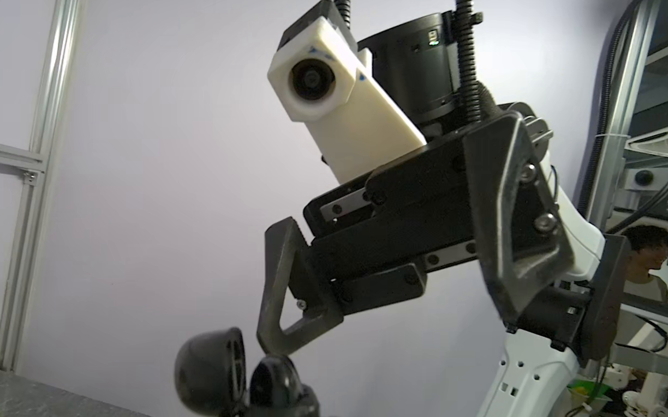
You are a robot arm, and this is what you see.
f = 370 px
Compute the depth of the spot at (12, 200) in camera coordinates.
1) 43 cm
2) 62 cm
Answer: 2
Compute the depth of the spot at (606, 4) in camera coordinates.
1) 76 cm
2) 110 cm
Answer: 1
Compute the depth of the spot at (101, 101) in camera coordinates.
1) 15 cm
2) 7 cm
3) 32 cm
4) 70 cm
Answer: 4
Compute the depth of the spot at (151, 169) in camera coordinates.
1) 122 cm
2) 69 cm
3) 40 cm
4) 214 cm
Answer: 2
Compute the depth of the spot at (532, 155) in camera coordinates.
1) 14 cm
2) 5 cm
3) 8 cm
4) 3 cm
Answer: 1
